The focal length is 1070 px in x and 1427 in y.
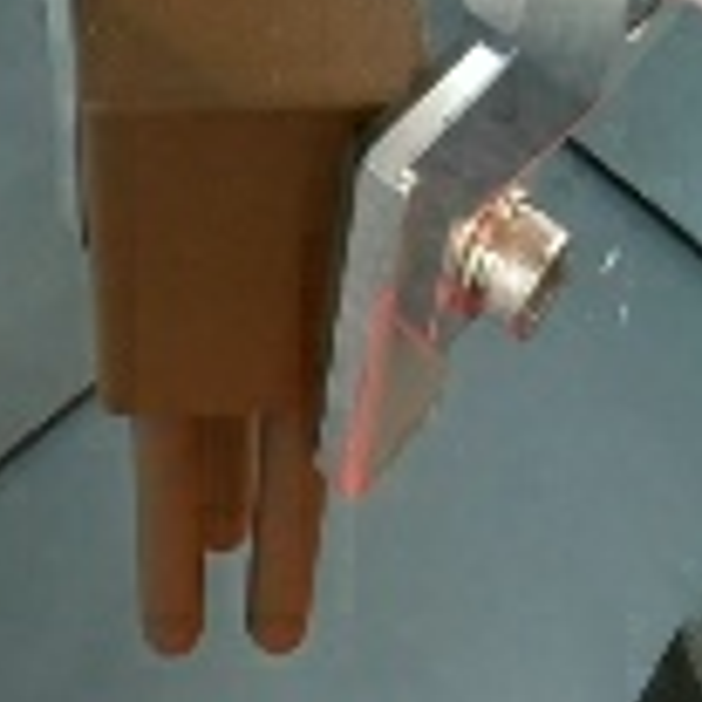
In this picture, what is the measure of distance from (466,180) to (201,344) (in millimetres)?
44

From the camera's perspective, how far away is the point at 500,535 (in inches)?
19.43

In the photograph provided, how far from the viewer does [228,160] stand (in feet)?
0.40

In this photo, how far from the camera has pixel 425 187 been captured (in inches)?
4.39

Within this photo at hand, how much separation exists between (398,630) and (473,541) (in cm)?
5.3

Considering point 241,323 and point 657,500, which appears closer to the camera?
point 241,323

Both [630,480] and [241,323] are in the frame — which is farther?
[630,480]

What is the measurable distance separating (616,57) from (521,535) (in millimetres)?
405

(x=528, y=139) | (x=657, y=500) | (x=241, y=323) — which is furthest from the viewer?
(x=657, y=500)

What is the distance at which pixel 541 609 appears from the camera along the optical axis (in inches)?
18.73

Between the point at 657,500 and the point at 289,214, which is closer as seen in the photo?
the point at 289,214

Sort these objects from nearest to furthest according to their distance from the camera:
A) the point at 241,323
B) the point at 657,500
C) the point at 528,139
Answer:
1. the point at 528,139
2. the point at 241,323
3. the point at 657,500

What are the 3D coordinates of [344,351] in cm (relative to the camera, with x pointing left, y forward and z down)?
(0.1, 13.1, 0.0)

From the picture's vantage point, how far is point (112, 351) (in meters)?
0.14

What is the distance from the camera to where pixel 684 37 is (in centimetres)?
68.4

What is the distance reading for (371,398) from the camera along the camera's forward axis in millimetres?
135

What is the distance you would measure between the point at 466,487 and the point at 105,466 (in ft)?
0.55

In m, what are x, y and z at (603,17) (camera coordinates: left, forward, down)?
(-0.022, 0.102, -0.022)

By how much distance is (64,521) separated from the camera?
1.501ft

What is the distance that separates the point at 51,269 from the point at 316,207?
37.4 cm

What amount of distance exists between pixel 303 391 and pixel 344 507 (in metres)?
0.34

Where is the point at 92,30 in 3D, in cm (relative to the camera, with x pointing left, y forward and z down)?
(3.0, 12.5, -2.8)

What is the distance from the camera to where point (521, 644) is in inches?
18.28
